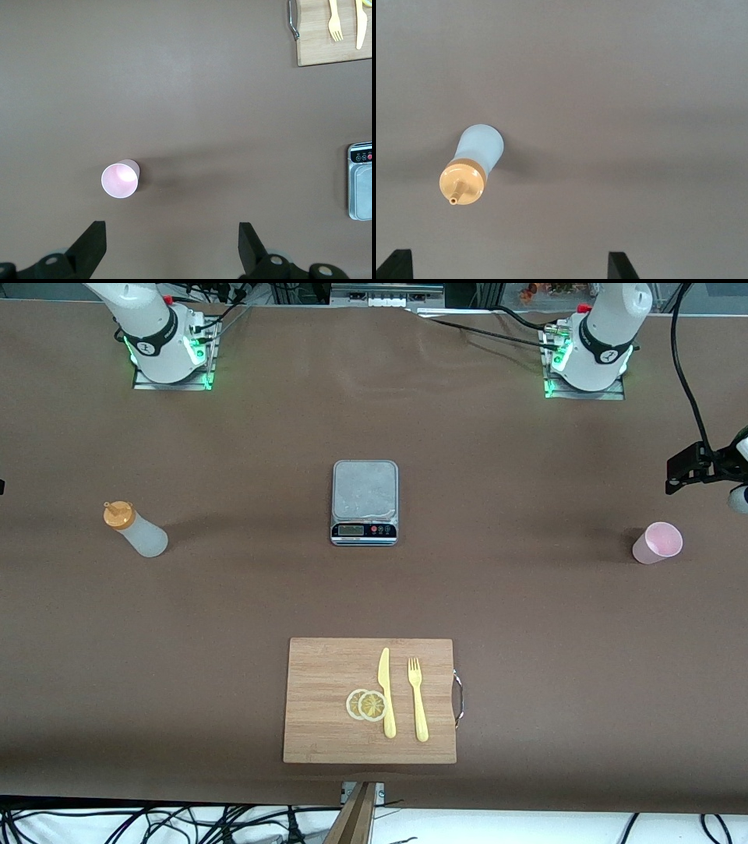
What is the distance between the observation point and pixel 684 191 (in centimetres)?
57.3

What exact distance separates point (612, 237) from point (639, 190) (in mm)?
97

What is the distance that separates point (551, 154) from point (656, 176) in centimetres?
17.7

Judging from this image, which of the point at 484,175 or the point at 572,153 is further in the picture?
the point at 572,153

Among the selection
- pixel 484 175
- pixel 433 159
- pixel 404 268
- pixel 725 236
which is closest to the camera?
pixel 404 268

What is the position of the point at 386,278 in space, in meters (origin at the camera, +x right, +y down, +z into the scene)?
(-0.066, 0.052, 0.119)

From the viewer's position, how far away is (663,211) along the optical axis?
1.908 feet

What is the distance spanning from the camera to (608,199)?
569 mm

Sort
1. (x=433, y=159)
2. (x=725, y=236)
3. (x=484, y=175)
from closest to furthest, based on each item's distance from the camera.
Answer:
(x=484, y=175) < (x=433, y=159) < (x=725, y=236)

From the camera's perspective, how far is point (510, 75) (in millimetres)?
501

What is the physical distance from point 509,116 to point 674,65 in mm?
261

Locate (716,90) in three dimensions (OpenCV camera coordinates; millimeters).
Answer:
(235, -75, 528)

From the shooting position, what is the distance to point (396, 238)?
57.0 cm

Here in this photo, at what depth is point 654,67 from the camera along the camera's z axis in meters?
0.511

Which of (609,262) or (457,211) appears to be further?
(457,211)

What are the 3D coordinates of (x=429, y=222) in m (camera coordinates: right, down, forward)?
(-0.231, 0.145, 0.564)

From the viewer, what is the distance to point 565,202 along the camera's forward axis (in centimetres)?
56.7

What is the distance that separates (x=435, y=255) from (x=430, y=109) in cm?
26.7

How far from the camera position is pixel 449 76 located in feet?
1.626

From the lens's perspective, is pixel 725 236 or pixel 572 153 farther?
pixel 725 236

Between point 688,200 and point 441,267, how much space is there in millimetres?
453

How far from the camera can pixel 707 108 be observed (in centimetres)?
53.5

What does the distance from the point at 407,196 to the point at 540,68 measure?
312 mm
